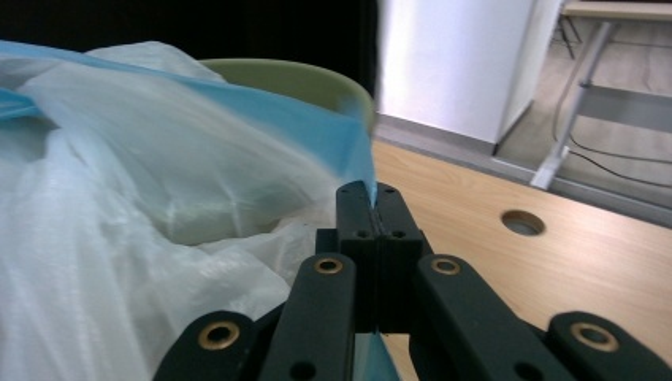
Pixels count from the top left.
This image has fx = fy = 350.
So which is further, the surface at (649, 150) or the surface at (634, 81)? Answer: It's the surface at (634, 81).
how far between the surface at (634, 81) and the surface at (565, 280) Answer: Best guess: 3.25 metres.
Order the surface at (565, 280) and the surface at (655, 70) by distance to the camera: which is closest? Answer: the surface at (565, 280)
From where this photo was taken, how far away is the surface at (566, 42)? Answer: Looks like 3.62 metres.
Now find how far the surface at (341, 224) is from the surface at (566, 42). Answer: It's about 4.58 metres.
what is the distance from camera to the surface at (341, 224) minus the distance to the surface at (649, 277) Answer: My estimate is -0.26 metres.
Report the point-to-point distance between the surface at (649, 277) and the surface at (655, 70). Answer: Around 3.54 metres, point to point.
